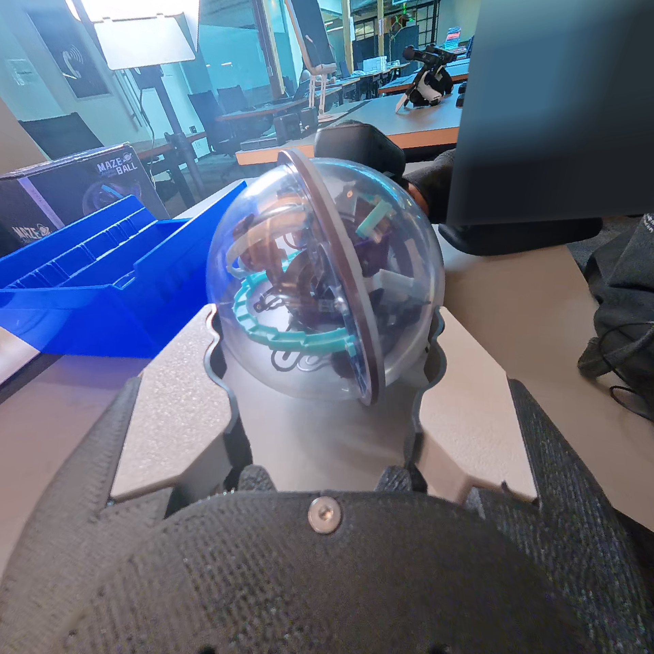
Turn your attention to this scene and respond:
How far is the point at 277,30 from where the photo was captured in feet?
16.265

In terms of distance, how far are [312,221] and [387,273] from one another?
0.039 meters

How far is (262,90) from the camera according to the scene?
453.3cm

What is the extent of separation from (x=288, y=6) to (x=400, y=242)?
4.105ft

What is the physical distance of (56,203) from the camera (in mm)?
381

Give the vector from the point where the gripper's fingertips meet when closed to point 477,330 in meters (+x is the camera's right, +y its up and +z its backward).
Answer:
(0.142, -0.018, -0.106)

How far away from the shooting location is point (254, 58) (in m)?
4.507

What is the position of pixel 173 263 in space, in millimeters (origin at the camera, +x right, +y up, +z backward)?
(-161, 67, -288)

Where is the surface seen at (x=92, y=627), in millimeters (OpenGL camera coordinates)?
(-33, -42, -38)

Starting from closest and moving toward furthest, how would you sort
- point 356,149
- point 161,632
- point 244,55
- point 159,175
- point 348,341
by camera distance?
point 161,632, point 348,341, point 356,149, point 159,175, point 244,55

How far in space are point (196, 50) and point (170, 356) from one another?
854 mm

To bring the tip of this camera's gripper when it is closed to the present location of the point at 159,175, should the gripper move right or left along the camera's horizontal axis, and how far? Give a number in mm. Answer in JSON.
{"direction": "left", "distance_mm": 1374}

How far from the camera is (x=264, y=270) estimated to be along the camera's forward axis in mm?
126

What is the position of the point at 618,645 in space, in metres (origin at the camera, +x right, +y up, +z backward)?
(0.042, -0.046, -0.040)

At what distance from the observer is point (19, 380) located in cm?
31.0

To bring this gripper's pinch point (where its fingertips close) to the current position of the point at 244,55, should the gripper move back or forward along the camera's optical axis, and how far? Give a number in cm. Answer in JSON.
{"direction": "forward", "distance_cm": 434.5}

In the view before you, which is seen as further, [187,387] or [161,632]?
[187,387]

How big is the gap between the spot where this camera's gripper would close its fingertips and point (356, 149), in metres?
0.107

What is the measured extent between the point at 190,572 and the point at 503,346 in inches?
10.48

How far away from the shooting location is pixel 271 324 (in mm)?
125

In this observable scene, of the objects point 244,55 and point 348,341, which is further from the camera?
point 244,55

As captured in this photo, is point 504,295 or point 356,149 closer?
point 356,149

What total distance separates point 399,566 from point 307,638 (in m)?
0.016

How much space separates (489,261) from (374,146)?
0.756ft

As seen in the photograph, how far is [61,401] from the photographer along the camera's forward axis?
0.901 feet

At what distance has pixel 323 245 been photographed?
10.9 centimetres

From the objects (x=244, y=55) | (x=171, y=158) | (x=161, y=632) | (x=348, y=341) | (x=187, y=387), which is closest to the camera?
(x=161, y=632)
